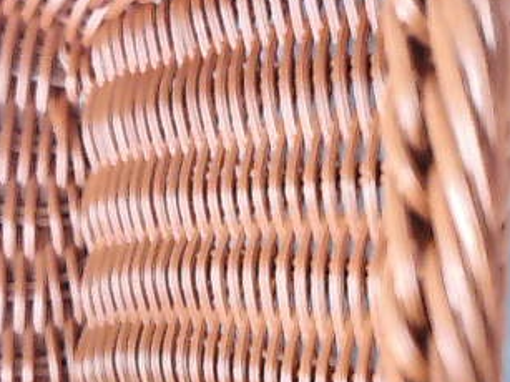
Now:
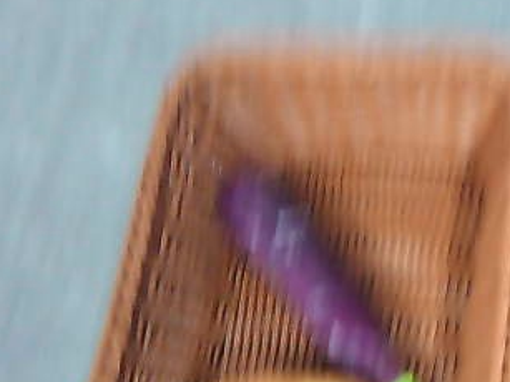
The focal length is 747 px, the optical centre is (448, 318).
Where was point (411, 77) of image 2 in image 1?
out of view
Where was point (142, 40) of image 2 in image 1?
out of view
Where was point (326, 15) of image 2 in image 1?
out of view
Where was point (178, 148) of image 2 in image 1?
out of view
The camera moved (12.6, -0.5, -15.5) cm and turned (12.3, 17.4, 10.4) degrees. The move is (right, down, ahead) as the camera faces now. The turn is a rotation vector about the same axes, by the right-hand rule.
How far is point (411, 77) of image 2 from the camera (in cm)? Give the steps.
In image 1: out of view, so can't triangulate
Depth: about 36.6 cm
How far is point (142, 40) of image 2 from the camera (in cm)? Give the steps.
In image 1: out of view, so can't triangulate
Depth: about 46.7 cm
